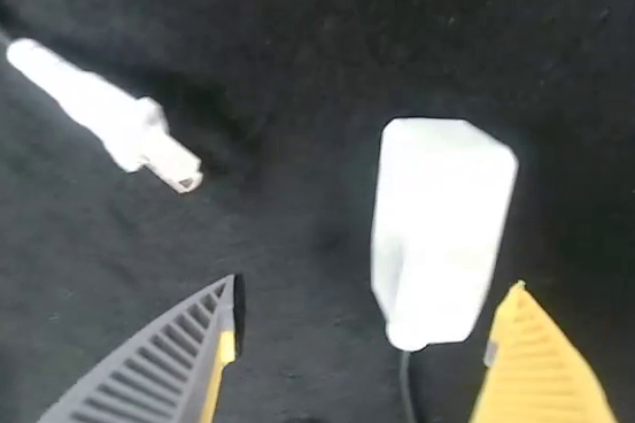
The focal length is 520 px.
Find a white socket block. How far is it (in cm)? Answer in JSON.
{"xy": [446, 175], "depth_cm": 11.2}
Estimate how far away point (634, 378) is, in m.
0.158
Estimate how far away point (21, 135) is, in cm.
14.5
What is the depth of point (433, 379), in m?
0.162
